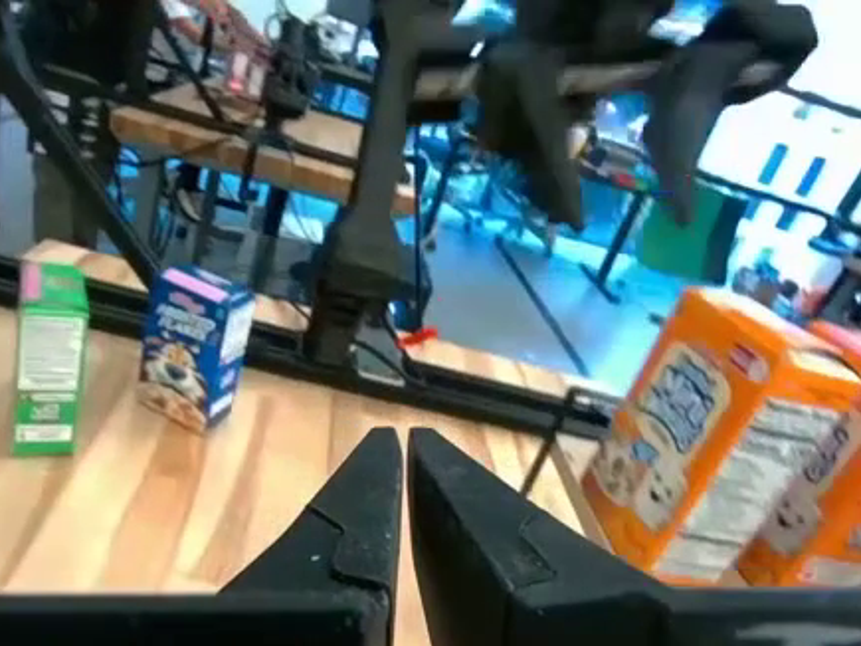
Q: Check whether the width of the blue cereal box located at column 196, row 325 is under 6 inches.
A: Yes.
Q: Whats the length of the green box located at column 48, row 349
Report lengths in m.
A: Probably 0.136 meters.
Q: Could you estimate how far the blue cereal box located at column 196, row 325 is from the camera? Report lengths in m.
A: 0.507 meters from the camera.
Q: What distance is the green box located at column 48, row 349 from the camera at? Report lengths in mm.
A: Maybe 426 millimeters.
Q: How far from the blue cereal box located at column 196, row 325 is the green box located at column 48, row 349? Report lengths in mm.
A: I get 115 millimeters.
